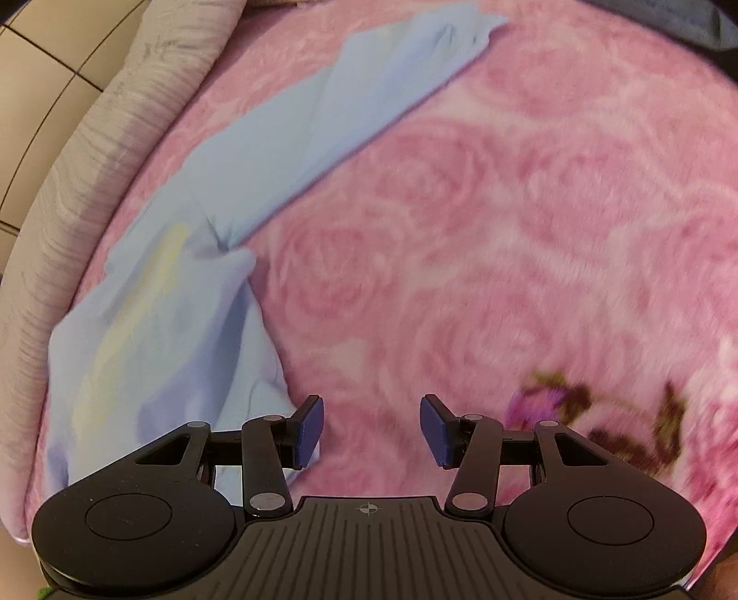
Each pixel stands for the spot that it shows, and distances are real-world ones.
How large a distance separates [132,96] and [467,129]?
0.63 meters

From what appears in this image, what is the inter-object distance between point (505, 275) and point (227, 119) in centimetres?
43.5

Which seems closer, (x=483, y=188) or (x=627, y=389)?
(x=627, y=389)

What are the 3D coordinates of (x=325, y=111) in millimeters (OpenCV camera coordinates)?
(-52, -219, 319)

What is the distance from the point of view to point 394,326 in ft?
0.74

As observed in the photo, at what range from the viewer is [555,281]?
19.2 cm

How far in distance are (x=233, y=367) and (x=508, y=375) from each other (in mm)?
215

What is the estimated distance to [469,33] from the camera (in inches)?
10.74

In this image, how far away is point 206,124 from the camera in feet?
1.39

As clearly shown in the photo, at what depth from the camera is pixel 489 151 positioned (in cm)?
23.2

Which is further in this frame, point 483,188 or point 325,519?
point 483,188

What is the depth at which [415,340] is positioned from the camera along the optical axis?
0.719 feet

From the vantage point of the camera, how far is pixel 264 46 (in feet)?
1.44

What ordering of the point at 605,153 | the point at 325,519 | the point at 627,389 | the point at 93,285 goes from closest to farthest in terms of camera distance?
the point at 325,519
the point at 627,389
the point at 605,153
the point at 93,285

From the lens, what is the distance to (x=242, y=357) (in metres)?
0.27

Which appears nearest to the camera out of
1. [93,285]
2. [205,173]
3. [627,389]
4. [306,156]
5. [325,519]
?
[325,519]

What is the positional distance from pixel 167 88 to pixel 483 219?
0.60 metres

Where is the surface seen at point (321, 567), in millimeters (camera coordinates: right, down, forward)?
(-8, 38, 41)

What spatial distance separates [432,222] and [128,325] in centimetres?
40.3

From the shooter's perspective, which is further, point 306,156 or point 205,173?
point 205,173

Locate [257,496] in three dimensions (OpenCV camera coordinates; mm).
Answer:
(-22, 35, 57)

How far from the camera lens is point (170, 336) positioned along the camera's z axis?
0.33 metres

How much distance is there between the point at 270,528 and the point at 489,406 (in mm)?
167
